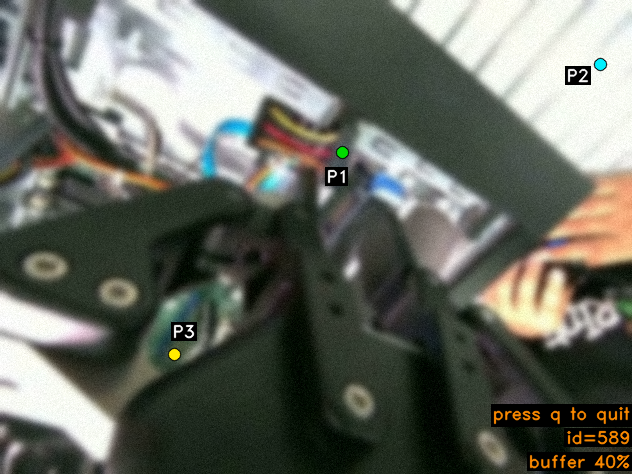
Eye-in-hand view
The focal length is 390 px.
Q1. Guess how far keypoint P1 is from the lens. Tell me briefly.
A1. Looking through the camera, keypoint P1 is about 14.6 centimeters away.

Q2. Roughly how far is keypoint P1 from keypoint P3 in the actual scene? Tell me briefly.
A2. Measured point to point, keypoint P1 and keypoint P3 are 30.8 centimeters apart.

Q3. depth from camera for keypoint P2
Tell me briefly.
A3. Keypoint P2 has a depth from the camera of 32.7 centimeters.

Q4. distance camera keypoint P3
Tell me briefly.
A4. From the viewpoint of this photo, keypoint P3 is 37.5 centimeters away.

